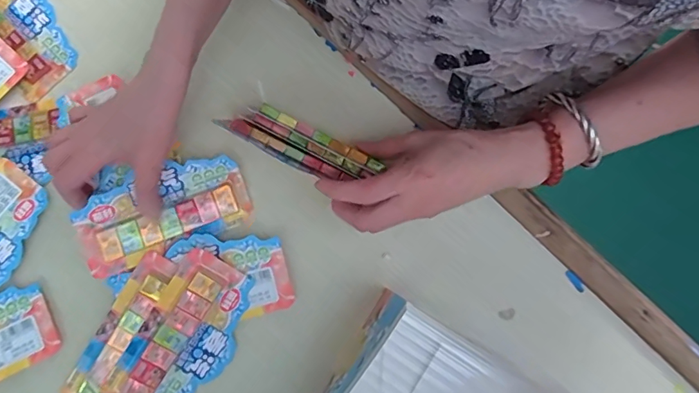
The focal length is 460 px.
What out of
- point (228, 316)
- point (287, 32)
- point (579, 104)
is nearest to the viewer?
point (579, 104)

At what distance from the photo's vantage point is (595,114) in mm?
349

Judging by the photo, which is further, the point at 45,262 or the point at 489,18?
the point at 45,262

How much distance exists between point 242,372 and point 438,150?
25.2 cm

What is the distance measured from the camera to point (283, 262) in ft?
1.315

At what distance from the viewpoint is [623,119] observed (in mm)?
346

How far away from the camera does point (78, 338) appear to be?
0.378m

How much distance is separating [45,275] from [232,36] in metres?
0.277

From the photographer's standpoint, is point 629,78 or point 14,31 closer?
point 629,78

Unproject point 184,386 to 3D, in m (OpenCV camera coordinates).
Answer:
(-0.142, 0.161, 0.391)

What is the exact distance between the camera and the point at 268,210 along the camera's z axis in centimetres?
41.7

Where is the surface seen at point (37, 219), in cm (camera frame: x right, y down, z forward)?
(-28.1, 2.2, 38.4)

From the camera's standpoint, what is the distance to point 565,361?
0.447 metres

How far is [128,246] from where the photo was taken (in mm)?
372

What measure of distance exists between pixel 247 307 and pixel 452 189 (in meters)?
0.197

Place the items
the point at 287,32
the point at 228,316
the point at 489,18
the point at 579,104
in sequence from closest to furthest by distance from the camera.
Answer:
the point at 489,18, the point at 579,104, the point at 228,316, the point at 287,32

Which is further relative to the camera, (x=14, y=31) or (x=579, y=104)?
(x=14, y=31)

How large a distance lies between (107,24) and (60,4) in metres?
0.050

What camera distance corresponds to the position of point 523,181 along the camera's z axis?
1.211 ft

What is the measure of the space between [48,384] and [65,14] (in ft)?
1.123

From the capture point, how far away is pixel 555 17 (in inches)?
9.40

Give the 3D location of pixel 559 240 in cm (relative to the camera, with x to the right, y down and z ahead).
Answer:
(17.9, 3.6, 43.2)

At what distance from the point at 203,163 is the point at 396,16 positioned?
0.207 m
